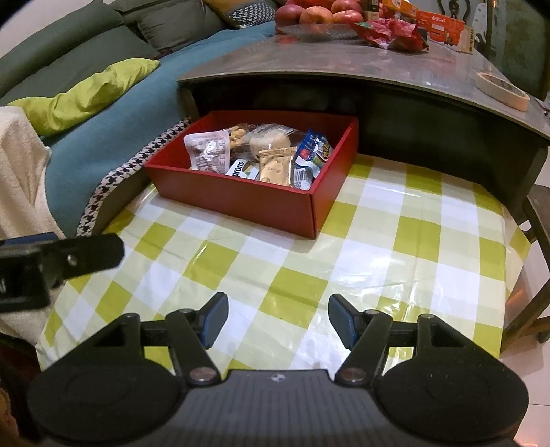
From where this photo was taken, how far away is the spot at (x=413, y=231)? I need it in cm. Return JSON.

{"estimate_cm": 28}

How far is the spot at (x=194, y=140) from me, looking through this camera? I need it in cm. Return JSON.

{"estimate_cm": 34}

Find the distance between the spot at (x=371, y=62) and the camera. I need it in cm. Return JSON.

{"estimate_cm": 31}

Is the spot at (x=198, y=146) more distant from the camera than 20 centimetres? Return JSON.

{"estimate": true}

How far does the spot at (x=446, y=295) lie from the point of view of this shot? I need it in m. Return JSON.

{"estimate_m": 0.22}

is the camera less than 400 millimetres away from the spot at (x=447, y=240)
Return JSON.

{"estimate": true}

